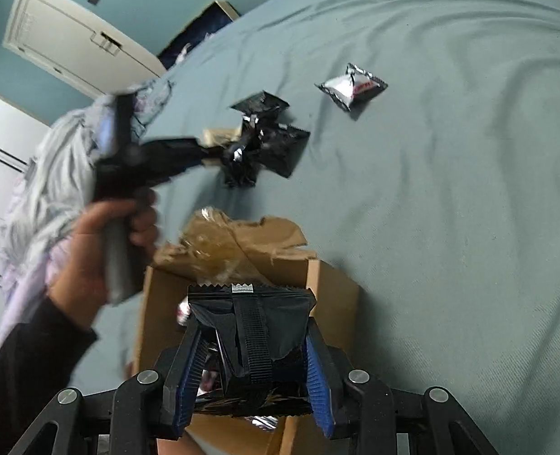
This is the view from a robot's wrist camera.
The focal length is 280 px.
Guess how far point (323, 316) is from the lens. 5.8in
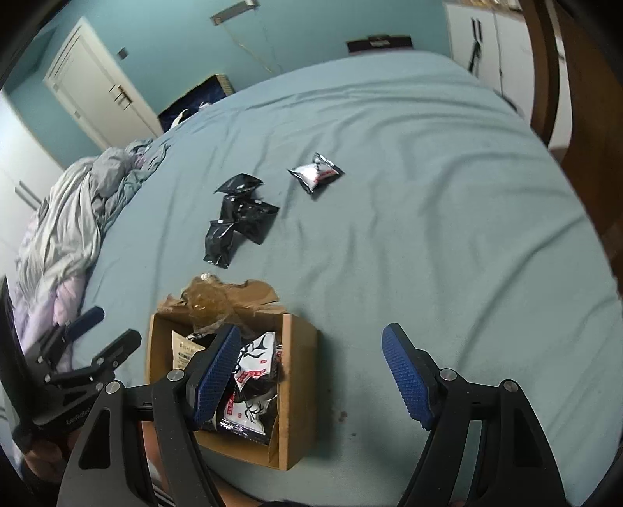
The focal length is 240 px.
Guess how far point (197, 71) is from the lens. 47.2in
